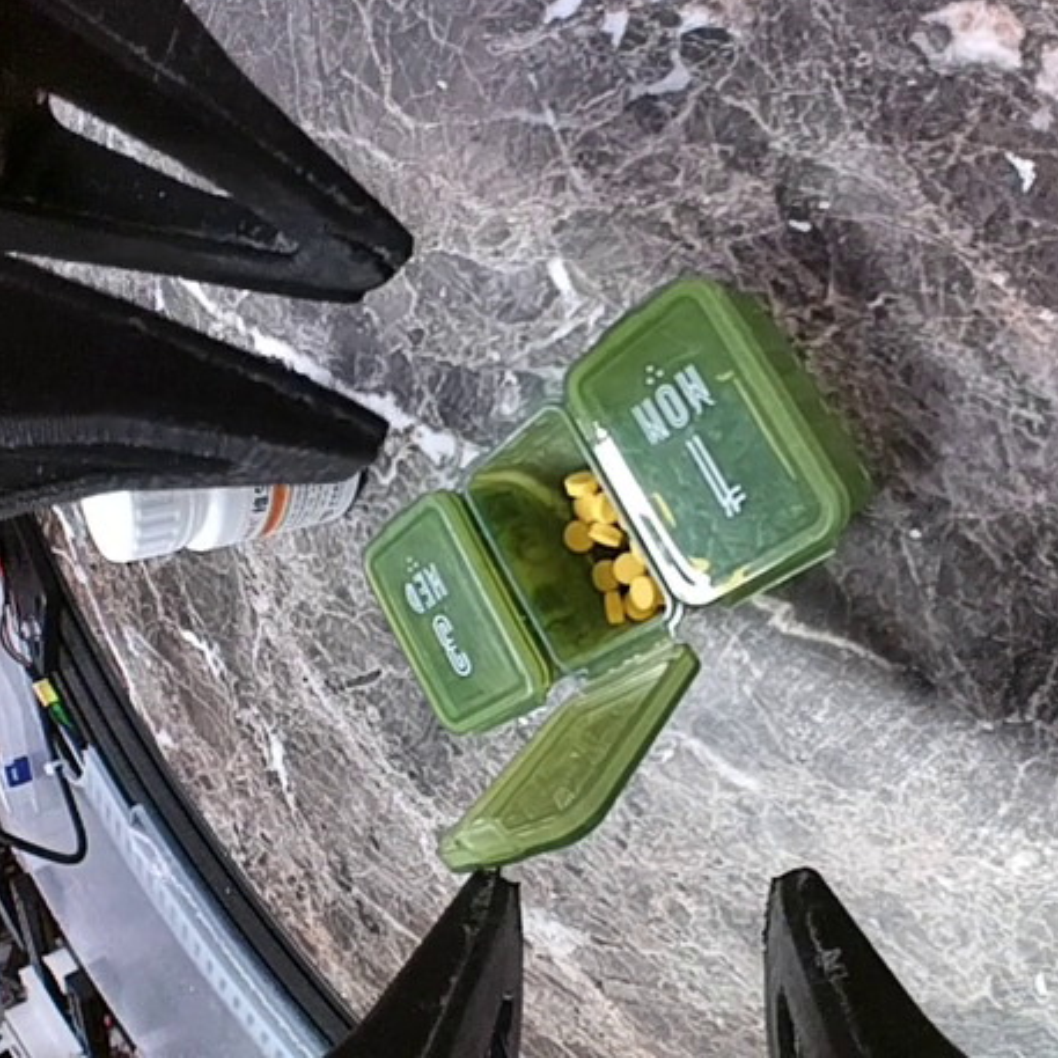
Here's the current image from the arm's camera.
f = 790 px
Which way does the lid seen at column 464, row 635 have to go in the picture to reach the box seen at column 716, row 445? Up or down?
up

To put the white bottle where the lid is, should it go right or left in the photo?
right

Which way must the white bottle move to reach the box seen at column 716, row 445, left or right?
right

